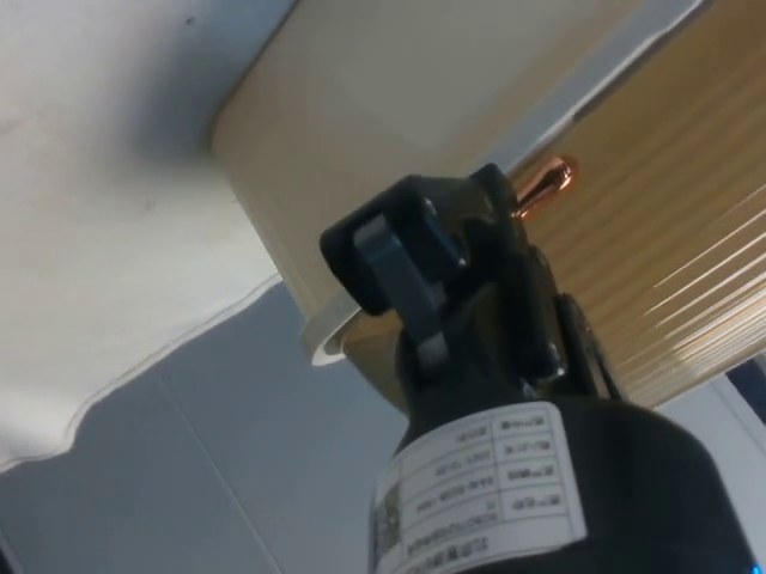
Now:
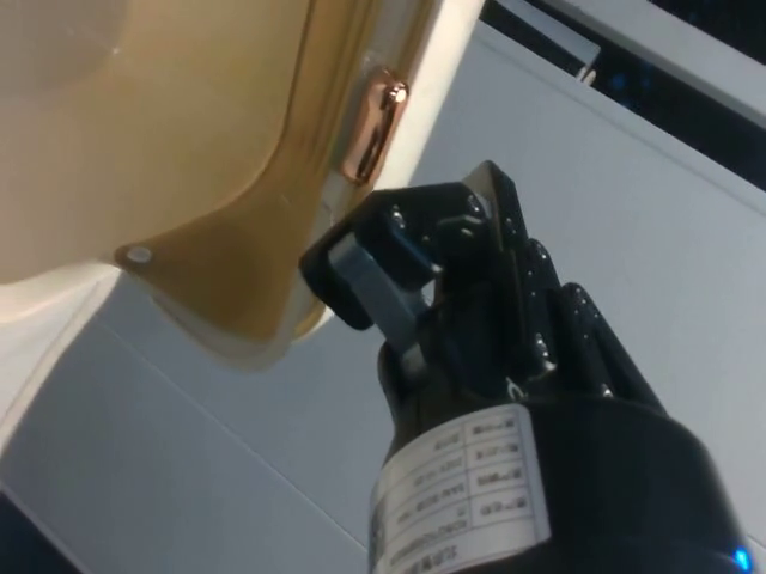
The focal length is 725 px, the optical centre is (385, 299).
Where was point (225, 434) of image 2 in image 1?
[183, 423]
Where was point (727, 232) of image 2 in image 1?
[686, 397]
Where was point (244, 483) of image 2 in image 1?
[186, 476]
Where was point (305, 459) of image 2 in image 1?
[254, 472]
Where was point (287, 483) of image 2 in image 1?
[229, 489]
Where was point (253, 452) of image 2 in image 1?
[205, 449]
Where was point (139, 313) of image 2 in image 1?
hidden
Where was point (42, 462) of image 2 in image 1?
out of view
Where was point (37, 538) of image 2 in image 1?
out of view
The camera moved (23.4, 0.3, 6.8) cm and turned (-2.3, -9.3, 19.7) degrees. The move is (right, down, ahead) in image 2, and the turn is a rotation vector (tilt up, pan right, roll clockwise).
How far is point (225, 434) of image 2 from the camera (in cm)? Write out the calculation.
Match in image 1: (183, 423)
Lens distortion: small
Corrected for the turn = (183, 423) rotated by (2.3, 9.3, -19.7) degrees = (350, 430)
Parallax in x = 350 - 225 = 125 px
Pixels from centre = 350 - 385 = -35 px
Depth = (focal length * move right - pixels from centre * move ahead) / parallax = (725 * 23.4 - (-35) * 6.8) / 125 = (16965 - (-238)) / 125 = 17203 / 125 = 137.6 cm
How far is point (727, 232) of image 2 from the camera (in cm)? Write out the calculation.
Match in image 1: (686, 397)
Lens distortion: small
Corrected for the turn = (686, 397) rotated by (2.3, 9.3, -19.7) degrees = (845, 238)
Parallax in x = 845 - 727 = 118 px
Pixels from centre = 845 - 385 = 460 px
Depth = (focal length * move right - pixels from centre * move ahead) / parallax = (725 * 23.4 - 460 * 6.8) / 118 = (16965 - 3128) / 118 = 13837 / 118 = 117.3 cm
